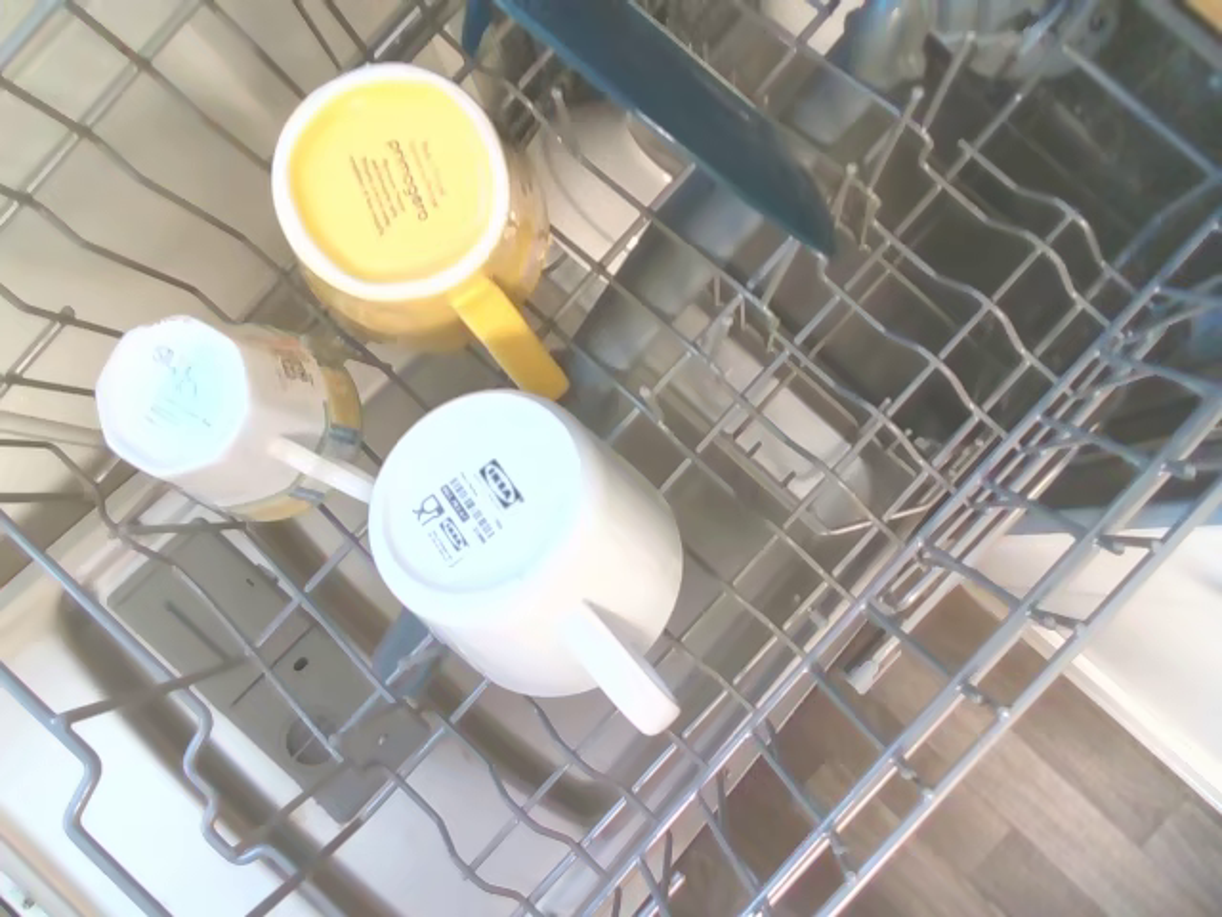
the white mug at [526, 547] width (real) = 119 millimeters.
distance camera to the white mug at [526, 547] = 377 millimeters.
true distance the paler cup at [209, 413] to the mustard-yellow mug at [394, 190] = 105 millimeters.
